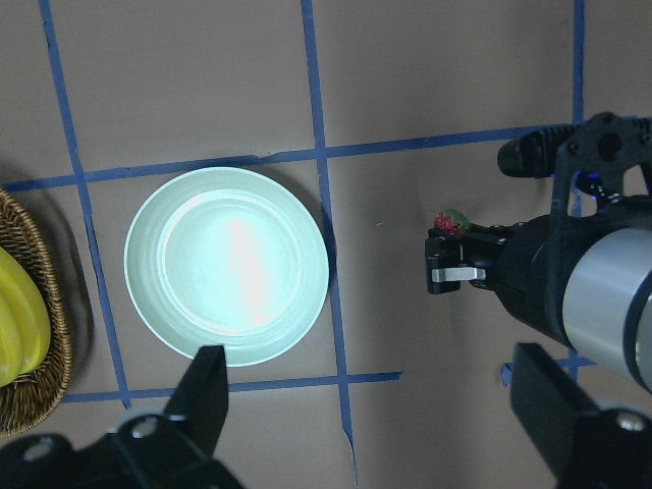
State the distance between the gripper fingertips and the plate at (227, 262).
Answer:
0.331 m
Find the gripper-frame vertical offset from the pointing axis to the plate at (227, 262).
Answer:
down: 0.044 m
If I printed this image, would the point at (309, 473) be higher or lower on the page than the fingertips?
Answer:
lower
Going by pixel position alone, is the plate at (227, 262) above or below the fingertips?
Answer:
above
